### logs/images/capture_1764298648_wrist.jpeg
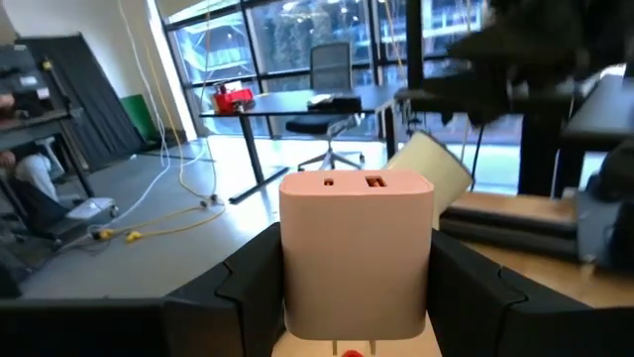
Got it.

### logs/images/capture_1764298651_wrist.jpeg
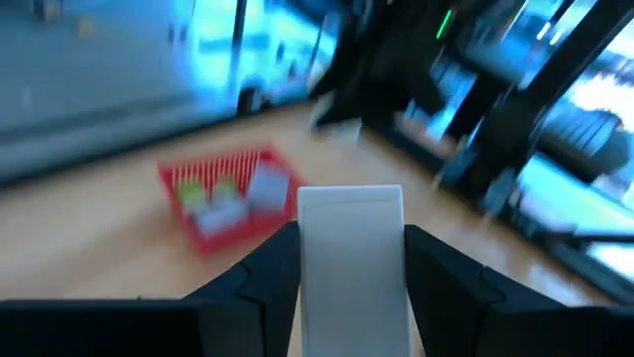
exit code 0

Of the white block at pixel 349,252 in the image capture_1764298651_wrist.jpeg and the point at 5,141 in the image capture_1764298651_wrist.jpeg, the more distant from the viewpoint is the point at 5,141 in the image capture_1764298651_wrist.jpeg.
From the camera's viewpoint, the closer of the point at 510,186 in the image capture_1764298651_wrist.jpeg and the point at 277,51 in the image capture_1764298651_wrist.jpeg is the point at 510,186 in the image capture_1764298651_wrist.jpeg.
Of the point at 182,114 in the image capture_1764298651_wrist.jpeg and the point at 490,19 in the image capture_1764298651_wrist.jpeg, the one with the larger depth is the point at 182,114 in the image capture_1764298651_wrist.jpeg.
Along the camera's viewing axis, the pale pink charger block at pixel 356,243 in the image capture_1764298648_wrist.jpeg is 0.08 m out.
